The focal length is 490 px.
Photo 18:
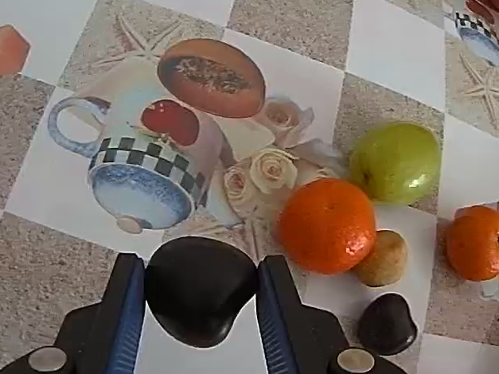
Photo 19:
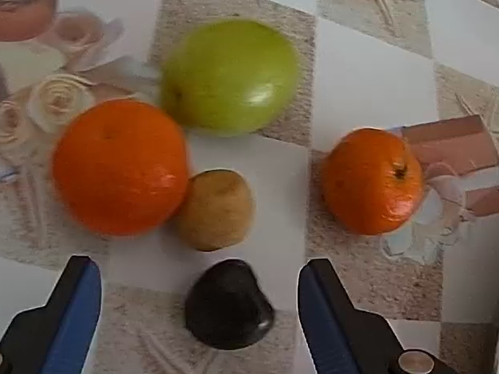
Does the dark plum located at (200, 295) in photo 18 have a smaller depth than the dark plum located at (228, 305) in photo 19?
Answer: yes
